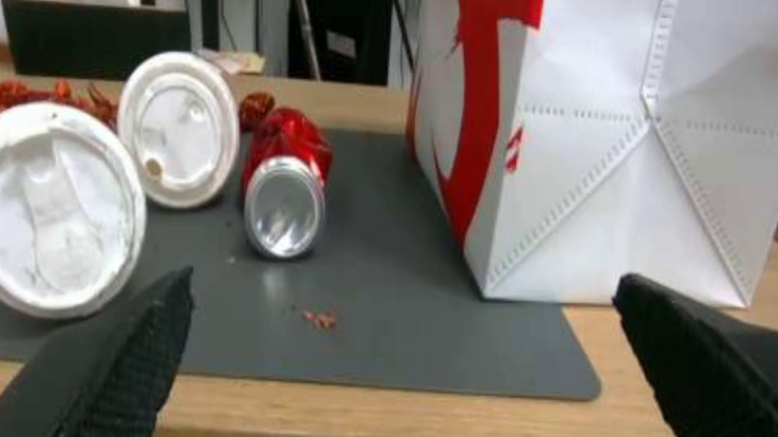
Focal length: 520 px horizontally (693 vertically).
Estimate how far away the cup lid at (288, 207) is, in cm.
34.9
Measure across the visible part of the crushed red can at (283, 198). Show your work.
Actual size ≈ 11.8 cm
Opposite edges: (276, 258), (294, 110)
Size in the image = √((294 − 276)² + (258 − 110)²) = 149 px
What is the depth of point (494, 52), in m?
0.317
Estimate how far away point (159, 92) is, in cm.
38.4
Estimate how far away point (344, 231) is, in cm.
40.6
